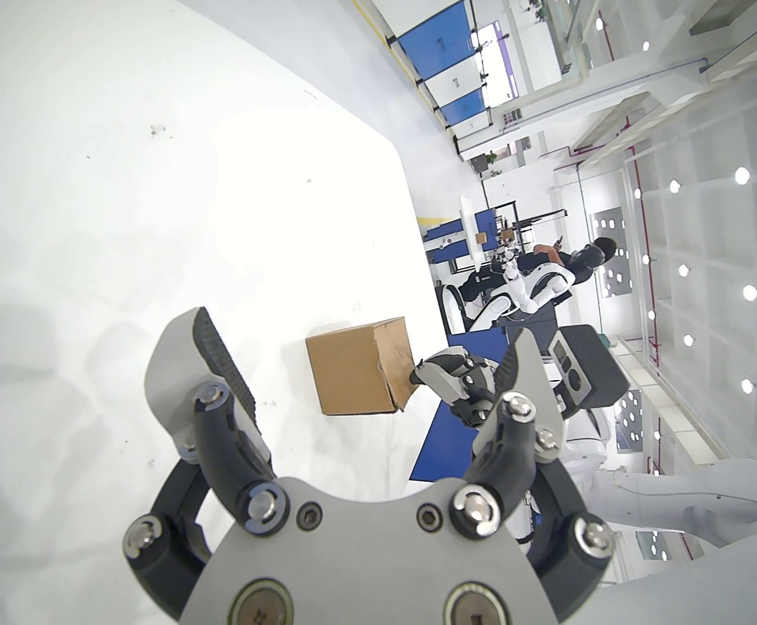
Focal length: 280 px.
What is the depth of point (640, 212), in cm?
514.0
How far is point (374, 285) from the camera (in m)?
0.45
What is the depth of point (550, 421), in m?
0.09
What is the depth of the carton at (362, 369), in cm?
26.4
